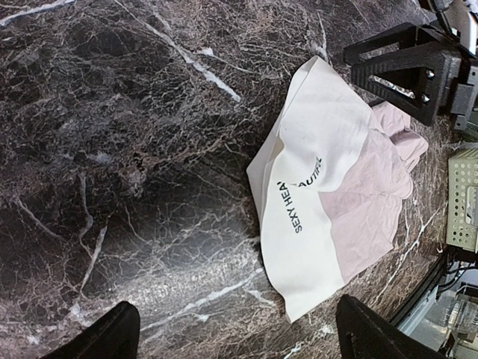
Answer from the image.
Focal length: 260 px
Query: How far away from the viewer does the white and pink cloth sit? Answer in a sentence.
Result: The distance between the camera and the white and pink cloth comes out to 20.1 cm.
